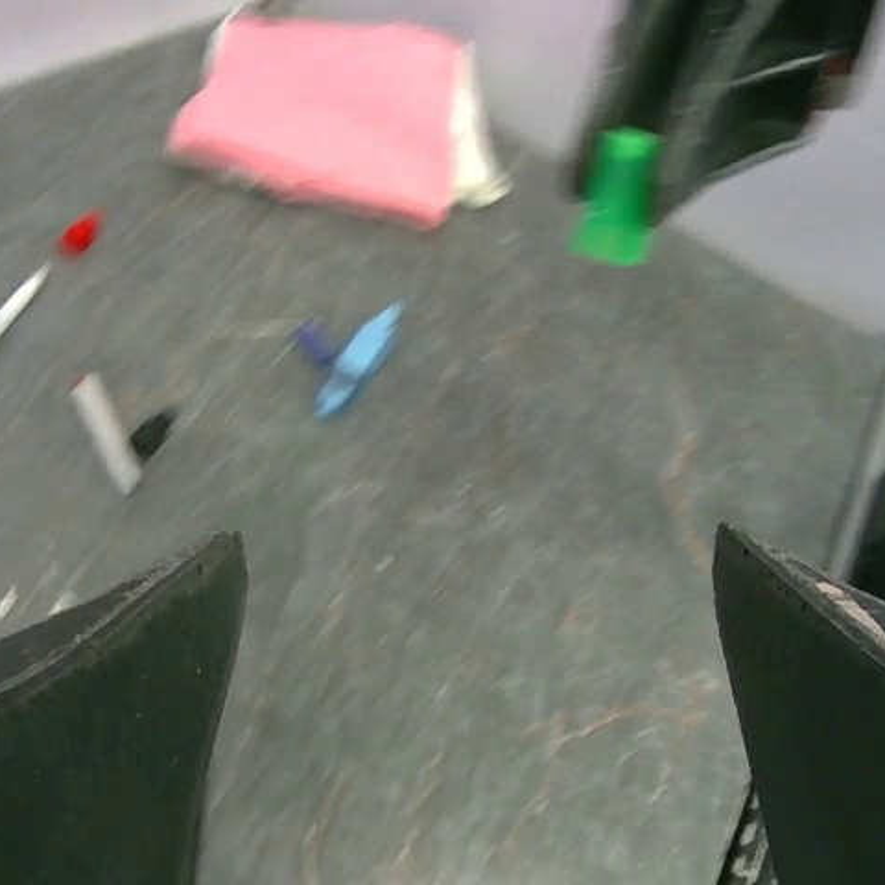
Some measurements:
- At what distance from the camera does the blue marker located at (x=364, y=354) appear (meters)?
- 0.516 m
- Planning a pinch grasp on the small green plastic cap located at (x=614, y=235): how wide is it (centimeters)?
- 1.5 cm
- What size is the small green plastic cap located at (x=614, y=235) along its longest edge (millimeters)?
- 32 mm
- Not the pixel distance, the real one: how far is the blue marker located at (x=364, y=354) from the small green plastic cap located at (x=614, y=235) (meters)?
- 0.337 m
